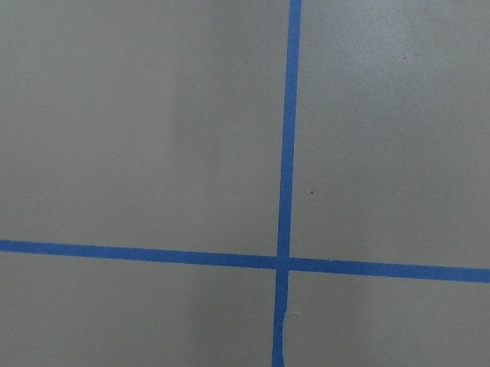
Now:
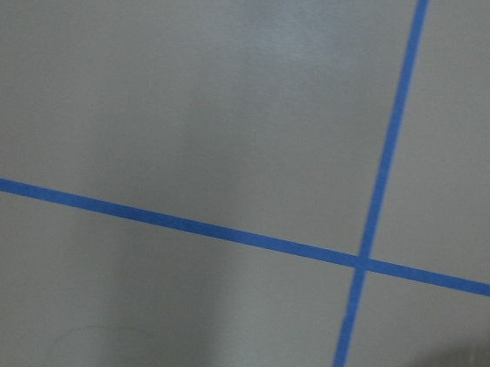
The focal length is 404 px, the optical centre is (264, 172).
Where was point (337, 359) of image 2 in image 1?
out of view
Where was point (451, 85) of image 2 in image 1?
out of view
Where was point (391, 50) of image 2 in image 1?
out of view
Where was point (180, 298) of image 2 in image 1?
out of view
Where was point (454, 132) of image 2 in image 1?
out of view
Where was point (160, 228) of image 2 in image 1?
out of view
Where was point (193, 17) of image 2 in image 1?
out of view
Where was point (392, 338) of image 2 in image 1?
out of view
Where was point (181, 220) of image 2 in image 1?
out of view
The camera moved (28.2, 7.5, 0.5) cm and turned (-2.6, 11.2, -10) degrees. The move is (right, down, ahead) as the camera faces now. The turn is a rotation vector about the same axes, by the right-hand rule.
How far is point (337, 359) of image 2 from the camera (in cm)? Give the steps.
In image 1: out of view, so can't triangulate
Depth ≈ 32.8 cm
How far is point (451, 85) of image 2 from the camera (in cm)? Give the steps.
In image 1: out of view, so can't triangulate
Depth ≈ 34.8 cm
